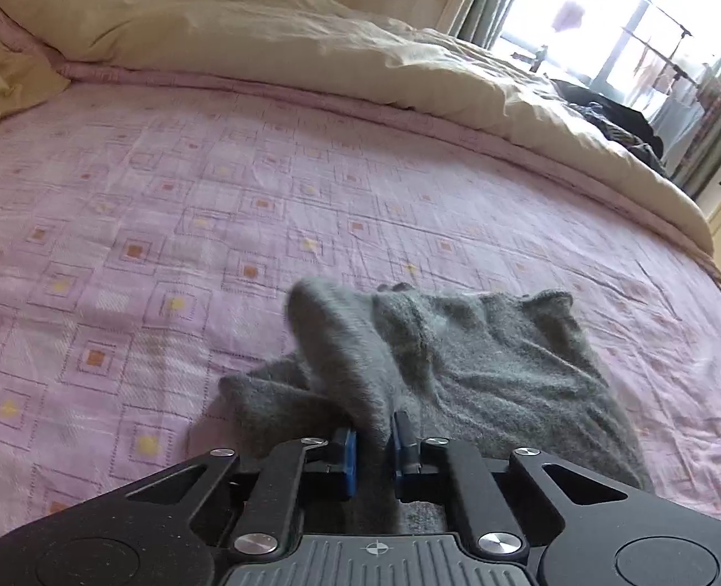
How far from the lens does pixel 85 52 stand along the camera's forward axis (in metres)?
0.415

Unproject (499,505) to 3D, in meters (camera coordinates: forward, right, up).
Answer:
(0.068, 0.027, -0.040)

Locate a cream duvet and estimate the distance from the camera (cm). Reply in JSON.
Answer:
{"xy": [325, 50], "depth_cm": 50.8}

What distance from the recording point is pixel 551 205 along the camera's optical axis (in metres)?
0.574

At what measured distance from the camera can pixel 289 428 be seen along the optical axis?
16.5 centimetres

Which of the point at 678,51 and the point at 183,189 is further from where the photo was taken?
the point at 678,51

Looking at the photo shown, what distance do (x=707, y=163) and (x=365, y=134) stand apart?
2955mm

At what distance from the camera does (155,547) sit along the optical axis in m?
0.052

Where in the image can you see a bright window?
[631,24]

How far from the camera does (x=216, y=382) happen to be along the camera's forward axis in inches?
8.11

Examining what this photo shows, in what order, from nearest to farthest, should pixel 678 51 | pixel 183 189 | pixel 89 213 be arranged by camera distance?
pixel 89 213, pixel 183 189, pixel 678 51

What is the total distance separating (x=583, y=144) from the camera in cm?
66.1

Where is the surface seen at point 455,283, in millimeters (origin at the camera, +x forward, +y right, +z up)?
(339, 79, 9)

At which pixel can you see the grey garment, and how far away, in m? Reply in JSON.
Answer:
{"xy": [469, 367], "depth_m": 0.213}

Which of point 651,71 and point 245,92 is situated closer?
point 245,92

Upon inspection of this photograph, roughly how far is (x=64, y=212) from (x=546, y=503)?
1.131ft

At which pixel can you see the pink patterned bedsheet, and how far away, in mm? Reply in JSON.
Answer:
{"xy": [131, 233], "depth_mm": 263}

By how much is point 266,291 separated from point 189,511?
207 mm

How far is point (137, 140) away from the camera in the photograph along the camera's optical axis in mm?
358

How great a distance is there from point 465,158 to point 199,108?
0.377m

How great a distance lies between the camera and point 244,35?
0.475 m
